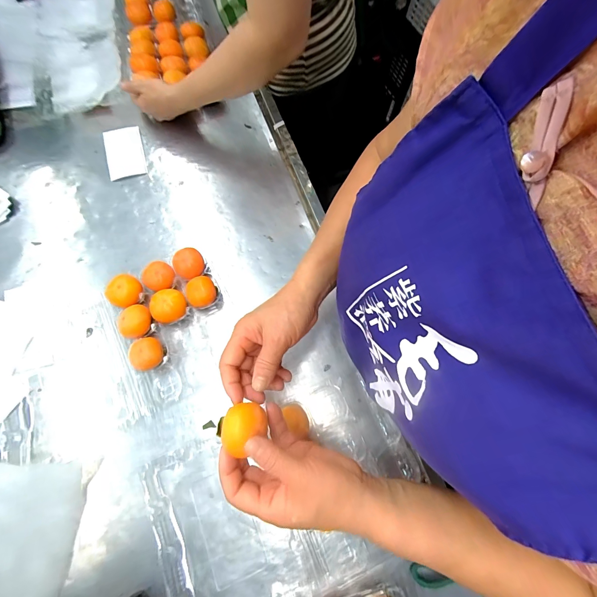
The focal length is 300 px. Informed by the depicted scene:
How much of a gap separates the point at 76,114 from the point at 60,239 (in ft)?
0.841

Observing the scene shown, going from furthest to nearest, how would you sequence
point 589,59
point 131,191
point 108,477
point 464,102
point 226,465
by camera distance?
1. point 131,191
2. point 108,477
3. point 226,465
4. point 464,102
5. point 589,59

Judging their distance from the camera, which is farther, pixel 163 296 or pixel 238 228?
pixel 238 228

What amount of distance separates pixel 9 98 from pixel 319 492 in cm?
88.2

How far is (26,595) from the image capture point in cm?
35.8

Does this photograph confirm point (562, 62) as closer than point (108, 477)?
Yes

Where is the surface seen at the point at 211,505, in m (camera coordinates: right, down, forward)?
(-0.117, 0.278, 0.400)

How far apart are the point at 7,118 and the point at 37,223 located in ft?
0.868

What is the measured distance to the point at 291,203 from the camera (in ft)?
1.804

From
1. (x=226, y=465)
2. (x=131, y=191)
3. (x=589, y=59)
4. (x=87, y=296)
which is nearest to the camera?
(x=589, y=59)

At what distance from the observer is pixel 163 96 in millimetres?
515

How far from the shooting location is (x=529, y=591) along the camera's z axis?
233 mm

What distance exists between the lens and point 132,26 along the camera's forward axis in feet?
2.171

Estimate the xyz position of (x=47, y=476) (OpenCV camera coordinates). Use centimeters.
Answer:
(-32.6, 23.2, 38.7)

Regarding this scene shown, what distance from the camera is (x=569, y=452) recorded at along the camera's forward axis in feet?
0.488

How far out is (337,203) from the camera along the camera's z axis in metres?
0.364

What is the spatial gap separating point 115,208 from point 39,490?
439 mm

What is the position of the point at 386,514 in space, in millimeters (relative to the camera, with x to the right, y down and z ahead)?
(74, 182, 251)

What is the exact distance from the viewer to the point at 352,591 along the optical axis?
36.1 centimetres

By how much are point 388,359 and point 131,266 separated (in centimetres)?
45.4

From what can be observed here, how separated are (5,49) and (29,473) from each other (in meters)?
0.827

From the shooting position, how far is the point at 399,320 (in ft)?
0.744

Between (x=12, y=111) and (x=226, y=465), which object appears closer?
(x=226, y=465)
